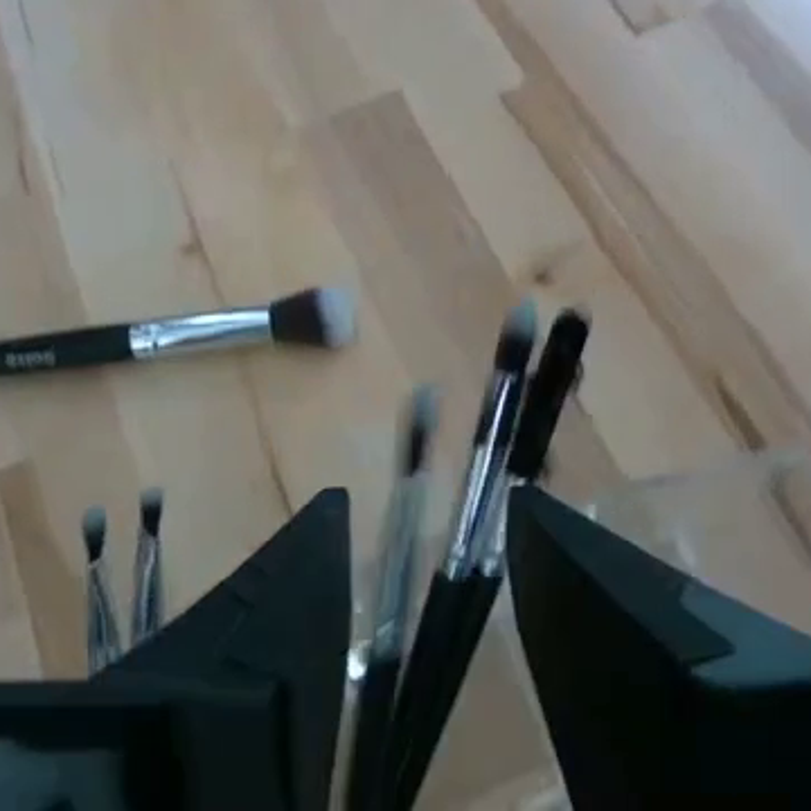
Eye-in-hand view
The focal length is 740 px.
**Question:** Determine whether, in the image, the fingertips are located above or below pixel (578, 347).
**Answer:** Below

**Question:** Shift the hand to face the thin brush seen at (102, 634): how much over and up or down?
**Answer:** Left by 9.0 cm; down by 8.4 cm

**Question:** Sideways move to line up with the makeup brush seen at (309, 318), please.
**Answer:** Left by 3.0 cm

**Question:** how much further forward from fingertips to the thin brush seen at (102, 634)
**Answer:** Roughly 8.1 cm

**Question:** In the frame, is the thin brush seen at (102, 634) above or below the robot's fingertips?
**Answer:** Below

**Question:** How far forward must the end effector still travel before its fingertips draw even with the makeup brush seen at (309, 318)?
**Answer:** Roughly 12.9 cm

